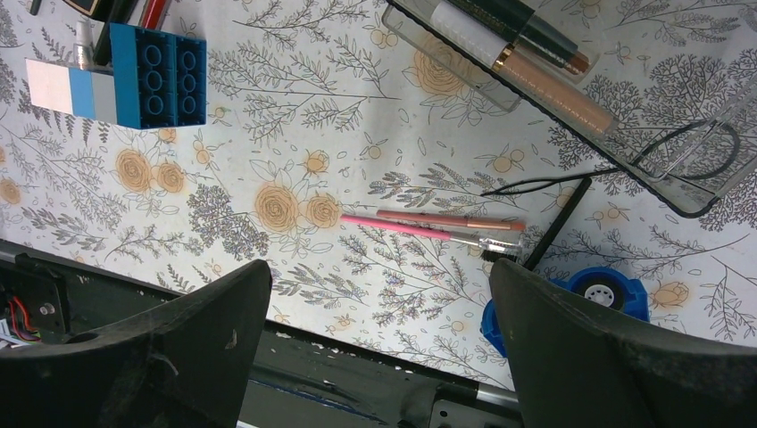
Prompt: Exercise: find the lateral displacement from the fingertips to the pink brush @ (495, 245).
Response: Right 8.1 centimeters.

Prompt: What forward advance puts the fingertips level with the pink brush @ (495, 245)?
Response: 7.9 centimeters.

